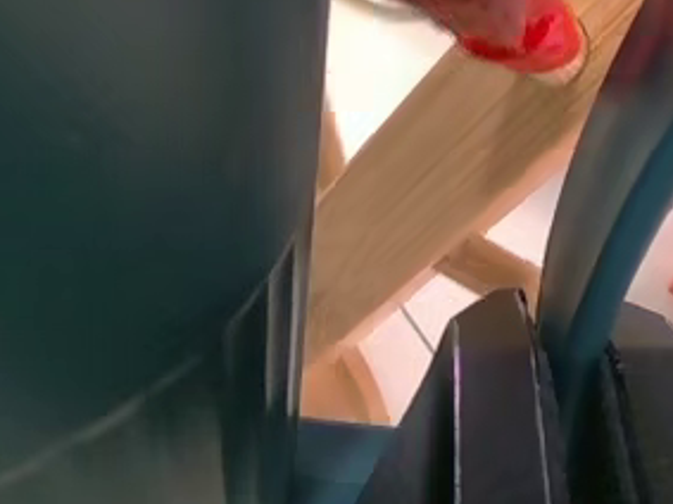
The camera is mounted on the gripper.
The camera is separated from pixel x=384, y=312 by 192 mm.
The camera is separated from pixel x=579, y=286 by 74 mm.
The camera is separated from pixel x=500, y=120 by 151 mm.
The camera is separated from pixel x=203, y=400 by 79 mm.
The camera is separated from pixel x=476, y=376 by 73 mm.
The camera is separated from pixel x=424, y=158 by 165 mm.
